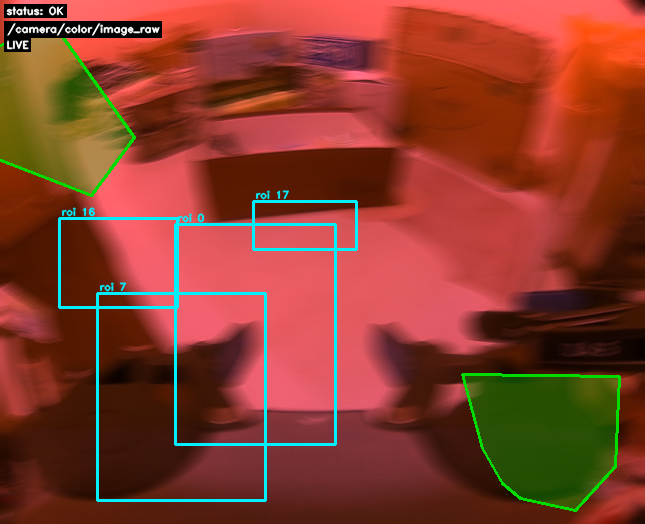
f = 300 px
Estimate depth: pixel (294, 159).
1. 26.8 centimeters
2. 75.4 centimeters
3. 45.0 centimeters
3

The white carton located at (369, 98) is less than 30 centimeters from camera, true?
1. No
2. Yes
1

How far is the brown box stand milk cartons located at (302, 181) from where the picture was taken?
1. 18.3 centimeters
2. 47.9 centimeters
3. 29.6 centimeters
2

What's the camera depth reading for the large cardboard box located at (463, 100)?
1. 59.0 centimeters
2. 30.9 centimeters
1

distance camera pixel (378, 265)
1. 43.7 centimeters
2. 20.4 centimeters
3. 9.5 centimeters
1

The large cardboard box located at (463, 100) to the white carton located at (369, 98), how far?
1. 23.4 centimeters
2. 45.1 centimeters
1

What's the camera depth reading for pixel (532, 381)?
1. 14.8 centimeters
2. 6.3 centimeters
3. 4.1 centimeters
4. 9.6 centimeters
2

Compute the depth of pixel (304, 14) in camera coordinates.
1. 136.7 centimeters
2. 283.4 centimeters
1

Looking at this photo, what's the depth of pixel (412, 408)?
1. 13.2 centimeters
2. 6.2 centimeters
2

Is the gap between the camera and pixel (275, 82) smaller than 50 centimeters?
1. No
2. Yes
1

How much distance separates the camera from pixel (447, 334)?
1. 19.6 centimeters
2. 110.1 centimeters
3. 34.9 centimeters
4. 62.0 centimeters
3

